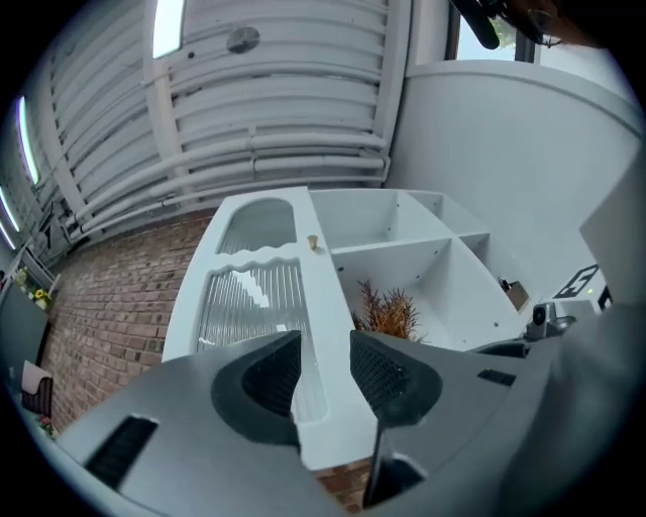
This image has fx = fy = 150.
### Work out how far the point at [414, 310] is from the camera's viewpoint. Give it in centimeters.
Maybe 46.2 cm.

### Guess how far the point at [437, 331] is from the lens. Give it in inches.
16.4 in or so.

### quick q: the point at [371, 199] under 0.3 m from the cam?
No

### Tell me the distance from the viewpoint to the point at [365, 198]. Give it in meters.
I'd say 0.597 m.

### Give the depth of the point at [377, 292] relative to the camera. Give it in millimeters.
About 488 mm.

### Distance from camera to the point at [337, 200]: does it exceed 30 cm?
Yes

